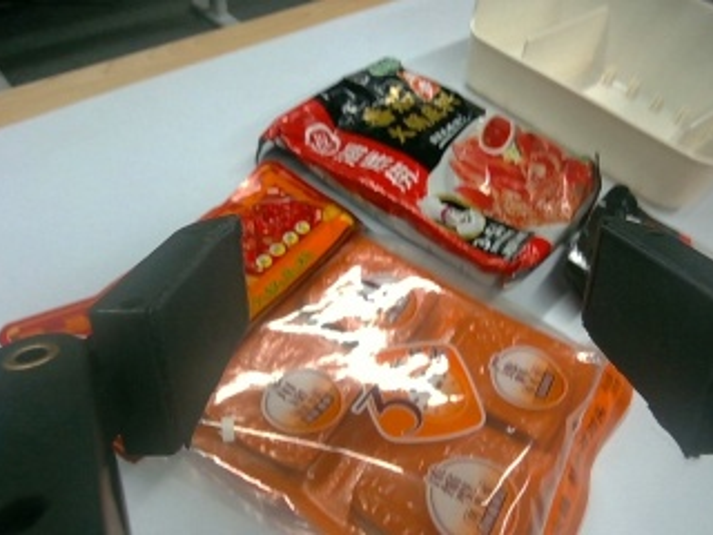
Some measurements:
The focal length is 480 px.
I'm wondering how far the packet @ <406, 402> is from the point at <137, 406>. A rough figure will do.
15 centimetres.
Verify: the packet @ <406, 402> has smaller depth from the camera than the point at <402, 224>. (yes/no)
Yes.
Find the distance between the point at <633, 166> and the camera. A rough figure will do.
33 centimetres.
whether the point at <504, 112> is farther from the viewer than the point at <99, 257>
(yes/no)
Yes.
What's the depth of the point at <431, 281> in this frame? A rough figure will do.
26 centimetres.
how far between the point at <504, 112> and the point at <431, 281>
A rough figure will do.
22 centimetres.
